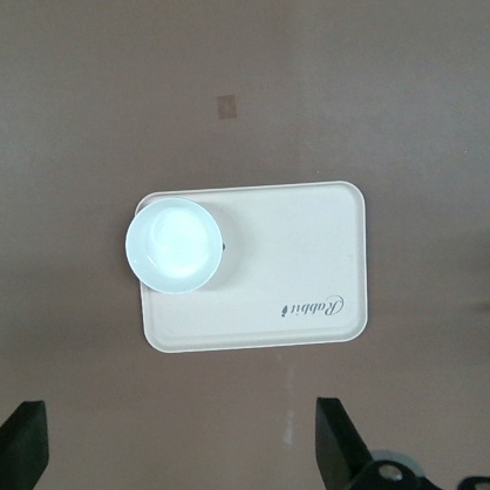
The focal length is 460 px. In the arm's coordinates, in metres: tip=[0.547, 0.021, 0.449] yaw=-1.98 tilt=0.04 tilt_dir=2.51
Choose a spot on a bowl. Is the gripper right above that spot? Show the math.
Bowl: pixel (174, 239)
Where the gripper would land: (207, 242)
Gap right in the picture ≈ -0.044 m
Gap up in the picture ≈ 0.004 m
Picture right, in the arm's axes = (cos(yaw), sin(yaw)) = (cos(-1.98), sin(-1.98)) = (-0.398, -0.917)
Picture up, in the arm's axes = (-sin(yaw), cos(yaw)) = (0.917, -0.398)
Move = gap right × picture right + gap up × picture up = -0.044 × (-0.398, -0.917) + 0.004 × (0.917, -0.398) = (0.021, 0.039) m
Target = tip + move = (0.547, 0.021) + (0.021, 0.039) = (0.568, 0.060) m
Distance to move = √(0.021² + 0.039²) = 0.044 m
Lined up (within 0.02 m)? 0.044 ≥ 0.02, so no
